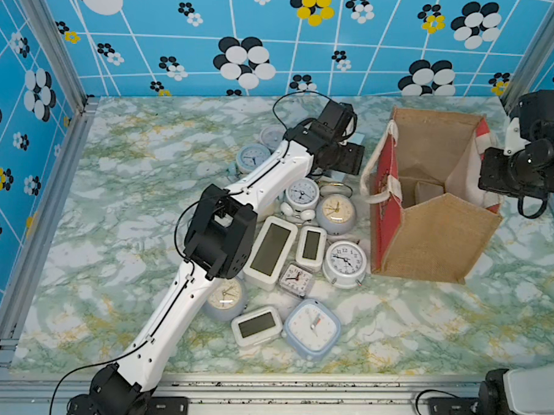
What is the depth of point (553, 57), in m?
1.08
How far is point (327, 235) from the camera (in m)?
0.95
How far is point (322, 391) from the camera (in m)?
0.80
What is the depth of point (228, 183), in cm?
105.2
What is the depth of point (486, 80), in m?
1.22
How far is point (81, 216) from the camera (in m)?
1.01
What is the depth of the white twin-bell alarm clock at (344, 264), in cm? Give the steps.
True span: about 9.6 cm
Endpoints: (339, 288), (349, 240)
Apparent span = sqrt((349 - 339)^2 + (288 - 240)^2) = 49 px
Focal length: about 450 px
Distance from the camera = focal length * true span / apparent span = 450 * 9.6 / 49 = 88.2 cm
